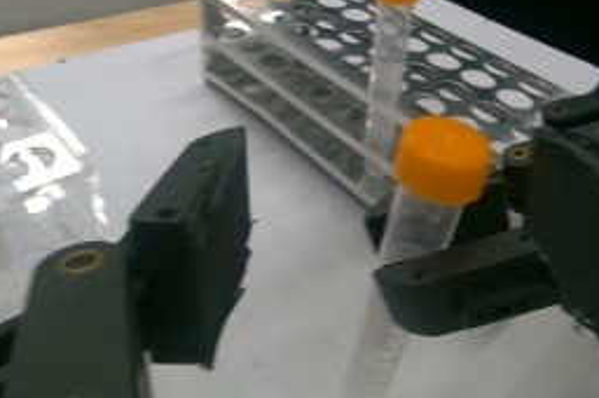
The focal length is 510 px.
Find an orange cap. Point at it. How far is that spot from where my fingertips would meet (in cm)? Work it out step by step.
Where the fingertips would meet: pixel (382, 165), depth ≈ 11.2 cm
Orange cap: pixel (445, 151), depth ≈ 11.2 cm
Forward = object depth - fingertip depth = 11.2 - 11.2 = 0.0 cm
Right of the fingertips ≈ 1.4 cm
Down from the fingertips ≈ -0.3 cm
Distance = √(forward² + right² + down²) = √(0.0² + 1.4² + (-0.3)²) = 1.4 cm
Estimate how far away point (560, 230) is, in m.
0.091
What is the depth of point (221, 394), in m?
0.197
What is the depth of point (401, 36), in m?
0.233
